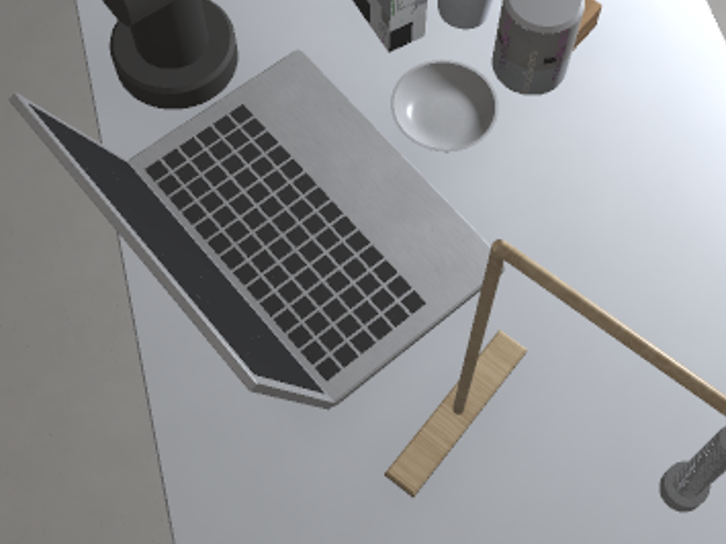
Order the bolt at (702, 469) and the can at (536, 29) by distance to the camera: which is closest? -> The bolt.
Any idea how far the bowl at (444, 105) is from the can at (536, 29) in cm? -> 12.9 cm.
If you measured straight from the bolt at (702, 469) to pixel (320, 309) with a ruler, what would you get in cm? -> 39.1 cm.
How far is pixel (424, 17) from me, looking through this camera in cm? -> 108.8 cm.
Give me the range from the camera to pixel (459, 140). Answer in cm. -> 106.4 cm.
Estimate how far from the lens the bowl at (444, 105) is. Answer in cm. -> 108.1 cm.
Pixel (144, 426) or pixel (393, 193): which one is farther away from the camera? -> Pixel (144, 426).
